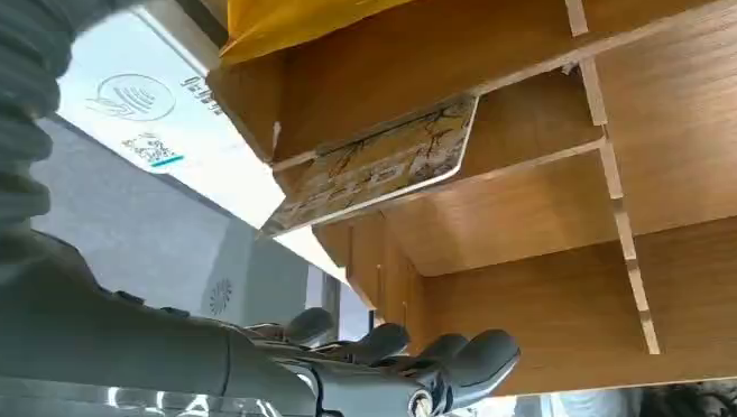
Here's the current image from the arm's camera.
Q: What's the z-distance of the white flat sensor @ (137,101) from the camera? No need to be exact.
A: 21 cm.
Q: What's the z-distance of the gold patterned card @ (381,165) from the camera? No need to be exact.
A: 12 cm.
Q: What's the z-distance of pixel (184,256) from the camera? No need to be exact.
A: 218 cm.
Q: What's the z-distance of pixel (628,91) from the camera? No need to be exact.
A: 17 cm.
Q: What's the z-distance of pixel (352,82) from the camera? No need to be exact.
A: 16 cm.
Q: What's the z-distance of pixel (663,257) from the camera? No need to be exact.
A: 20 cm.
